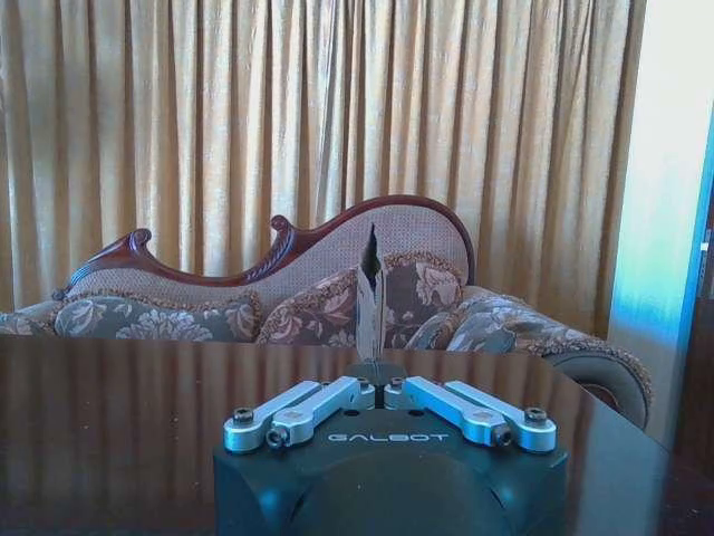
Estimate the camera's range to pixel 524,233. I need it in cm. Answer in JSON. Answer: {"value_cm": 242.4}
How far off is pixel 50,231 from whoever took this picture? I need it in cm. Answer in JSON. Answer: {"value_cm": 228.1}
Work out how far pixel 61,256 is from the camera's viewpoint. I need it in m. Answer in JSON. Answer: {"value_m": 2.316}
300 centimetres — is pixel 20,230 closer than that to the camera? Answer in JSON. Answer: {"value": true}
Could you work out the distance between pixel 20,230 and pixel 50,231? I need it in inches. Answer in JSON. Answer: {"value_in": 5.2}
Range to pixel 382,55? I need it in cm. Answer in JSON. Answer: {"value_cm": 225.0}
